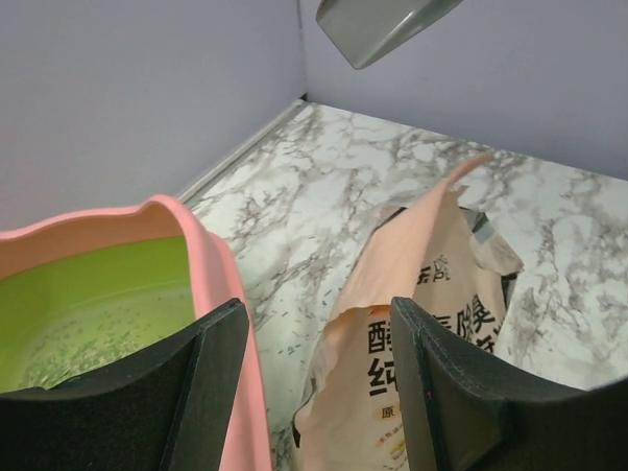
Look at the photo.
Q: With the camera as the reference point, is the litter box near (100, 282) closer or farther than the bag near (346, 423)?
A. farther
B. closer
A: A. farther
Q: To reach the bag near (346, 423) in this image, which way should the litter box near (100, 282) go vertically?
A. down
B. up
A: A. down
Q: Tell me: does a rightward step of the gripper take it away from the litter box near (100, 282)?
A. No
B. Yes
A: B. Yes
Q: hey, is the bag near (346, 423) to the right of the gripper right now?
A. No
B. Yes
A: B. Yes
